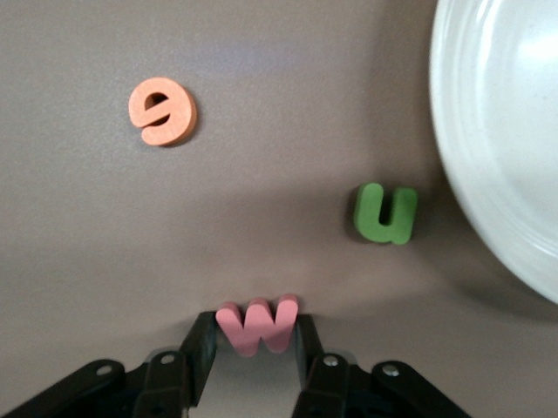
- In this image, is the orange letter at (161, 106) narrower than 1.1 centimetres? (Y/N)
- N
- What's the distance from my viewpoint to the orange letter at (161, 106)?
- Roughly 13.4 centimetres from the viewpoint.
